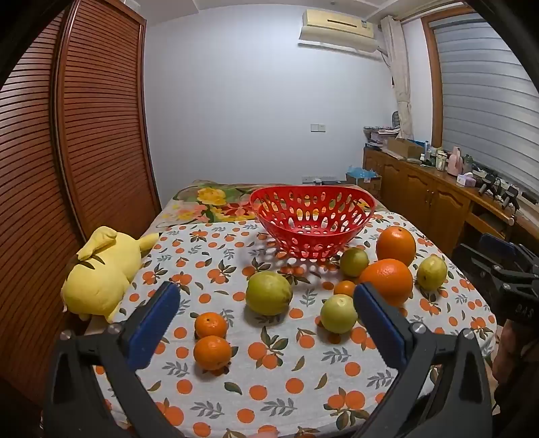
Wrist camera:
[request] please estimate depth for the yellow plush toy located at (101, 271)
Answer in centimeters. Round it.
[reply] 47
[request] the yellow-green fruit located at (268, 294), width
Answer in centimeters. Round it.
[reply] 6
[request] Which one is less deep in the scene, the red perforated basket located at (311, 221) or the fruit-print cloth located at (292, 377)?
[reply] fruit-print cloth
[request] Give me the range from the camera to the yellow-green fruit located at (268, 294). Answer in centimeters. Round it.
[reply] 26
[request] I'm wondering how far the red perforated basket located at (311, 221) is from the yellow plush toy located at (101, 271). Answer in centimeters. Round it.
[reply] 63
